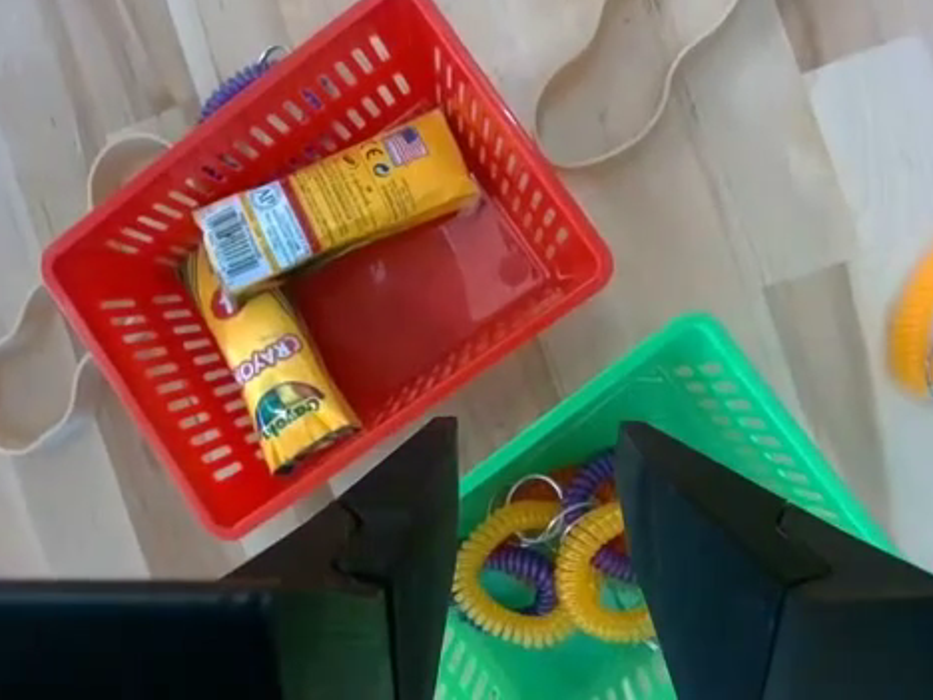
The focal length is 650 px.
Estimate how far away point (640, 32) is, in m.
0.240
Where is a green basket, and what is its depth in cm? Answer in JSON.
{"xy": [682, 383], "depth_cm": 23.4}
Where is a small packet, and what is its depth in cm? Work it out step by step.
Position in the image: (298, 409)
Opposite edges: (230, 368), (301, 328)
Apparent span = sqrt((301 - 230)^2 + (368 - 328)^2) = 81 px
Real span: about 2.8 cm
Depth = focal length * real span / apparent span = 650 * 2.8 / 81 = 22.5 cm
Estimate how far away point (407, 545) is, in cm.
6.8
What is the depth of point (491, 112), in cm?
19.1
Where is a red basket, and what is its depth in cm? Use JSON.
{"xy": [421, 308], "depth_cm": 25.0}
